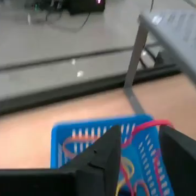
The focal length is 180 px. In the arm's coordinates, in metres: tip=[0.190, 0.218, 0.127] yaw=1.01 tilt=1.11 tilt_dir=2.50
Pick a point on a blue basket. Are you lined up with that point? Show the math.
Blue basket: pixel (80, 133)
Where the gripper would land, going straight down: (140, 130)
Error right in the picture: about -0.047 m
Error up in the picture: about 0.046 m
Picture right, in the arm's axes = (cos(yaw), sin(yaw)) = (cos(1.01), sin(1.01)) = (0.532, 0.847)
Picture up, in the arm's axes = (-sin(yaw), cos(yaw)) = (-0.847, 0.532)
Move = error right * picture right + error up * picture up = -0.047 * (0.532, 0.847) + 0.046 * (-0.847, 0.532) = (-0.064, -0.015) m
Goal = tip + move = (0.190, 0.218) + (-0.064, -0.015) = (0.126, 0.203) m
Length of the move = sqrt((-0.064)^2 + (-0.015)^2) = 0.066 m
Lined up (within 0.02 m)? 0.066 >= 0.02, so no
